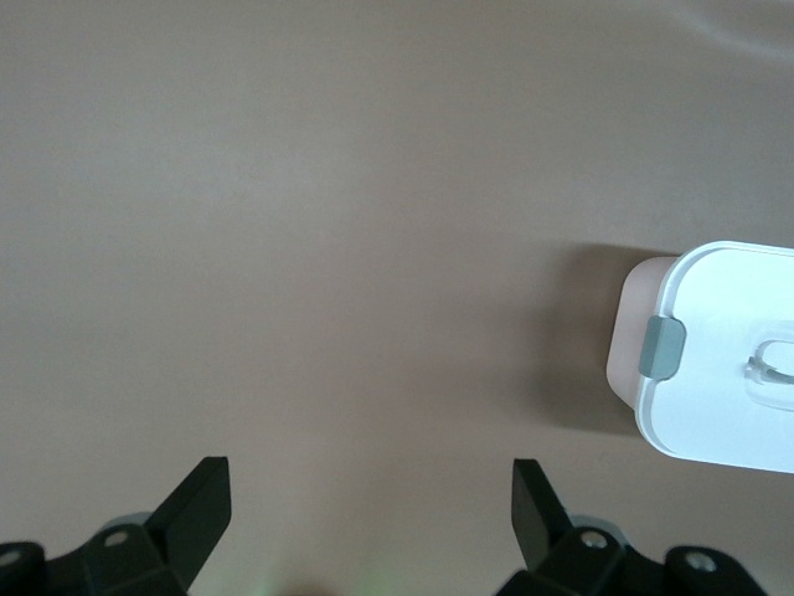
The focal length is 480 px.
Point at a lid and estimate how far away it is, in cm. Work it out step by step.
Position in the image: (715, 400)
Edges: (715, 242), (715, 462)
Apparent size = 462 - 242 = 220 px
Real size ≈ 23.7 cm
Depth = focal length * real size / apparent size = 480 * 23.7 / 220 = 51.7 cm
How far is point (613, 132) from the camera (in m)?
0.62
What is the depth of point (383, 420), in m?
0.66
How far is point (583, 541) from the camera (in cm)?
10.4
